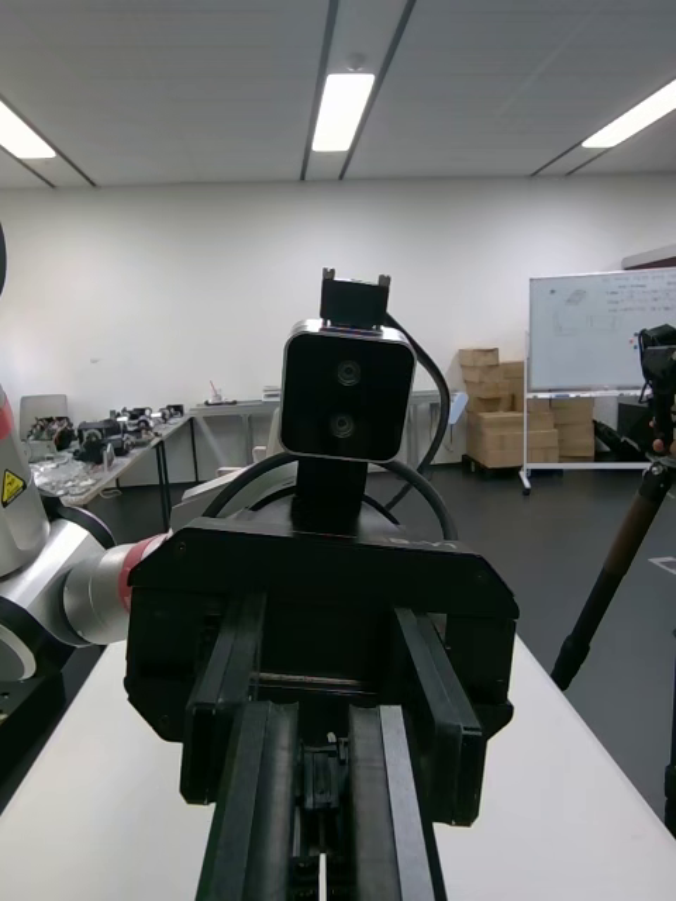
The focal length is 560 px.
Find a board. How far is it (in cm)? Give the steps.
Position in the image: (595, 330)
Endpoints: (600, 273), (603, 387)
Span in the image = sqrt((603 - 600)^2 + (387 - 273)^2) = 114 px
Actual span: about 88.4 cm
Distance from the camera = focal length * actual span / span in the image = 560 * 88.4 / 114 = 434.2 cm
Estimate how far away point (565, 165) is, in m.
4.761
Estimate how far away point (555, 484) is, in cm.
458.6
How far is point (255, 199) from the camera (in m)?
4.779
